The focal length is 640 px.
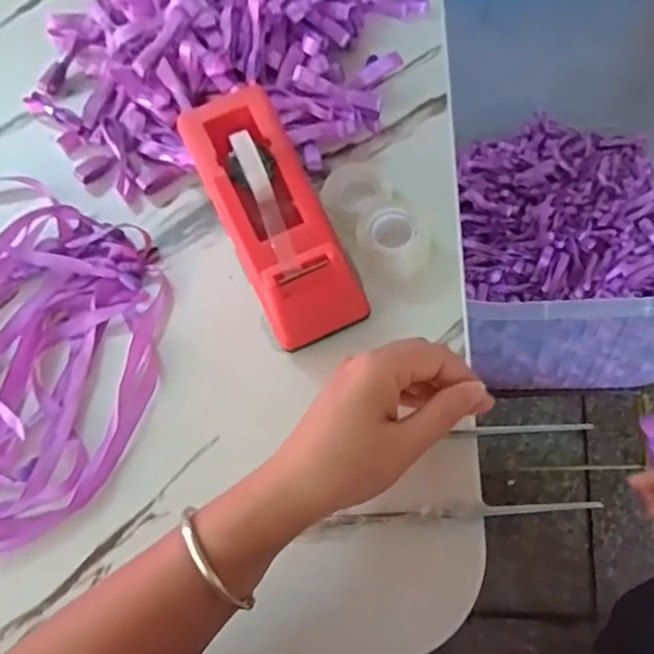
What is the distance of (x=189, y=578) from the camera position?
0.915ft

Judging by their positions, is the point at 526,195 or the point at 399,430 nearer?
the point at 399,430

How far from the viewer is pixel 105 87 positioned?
540mm

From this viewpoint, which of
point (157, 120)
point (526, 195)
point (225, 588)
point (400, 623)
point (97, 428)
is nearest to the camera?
point (225, 588)

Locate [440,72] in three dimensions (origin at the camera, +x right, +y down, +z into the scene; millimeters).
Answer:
(91, -189, 519)

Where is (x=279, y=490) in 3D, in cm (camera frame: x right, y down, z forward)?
(-2.0, 7.4, 28.4)

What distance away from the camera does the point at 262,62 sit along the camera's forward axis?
19.88 inches

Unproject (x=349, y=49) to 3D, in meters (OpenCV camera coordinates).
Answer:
(0.023, -0.211, 0.544)

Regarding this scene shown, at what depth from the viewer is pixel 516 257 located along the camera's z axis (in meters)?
0.792

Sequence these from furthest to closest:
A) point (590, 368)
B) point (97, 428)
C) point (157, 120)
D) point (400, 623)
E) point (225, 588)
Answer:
point (590, 368) > point (157, 120) > point (97, 428) > point (400, 623) > point (225, 588)

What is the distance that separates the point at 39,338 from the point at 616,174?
762 millimetres

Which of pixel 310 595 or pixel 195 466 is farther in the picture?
pixel 195 466

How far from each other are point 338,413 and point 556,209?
0.619 metres

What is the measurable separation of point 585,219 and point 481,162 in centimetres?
19.0

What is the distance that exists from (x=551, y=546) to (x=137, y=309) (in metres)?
0.815

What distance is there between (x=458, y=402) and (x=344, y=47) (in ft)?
1.112

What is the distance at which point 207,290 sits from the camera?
462 millimetres

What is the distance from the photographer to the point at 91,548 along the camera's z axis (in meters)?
0.386

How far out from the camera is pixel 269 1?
1.671 ft

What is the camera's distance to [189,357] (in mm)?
437

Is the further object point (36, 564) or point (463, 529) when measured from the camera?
point (36, 564)

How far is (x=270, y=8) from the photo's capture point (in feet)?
1.674

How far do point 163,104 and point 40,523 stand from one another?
30.4cm
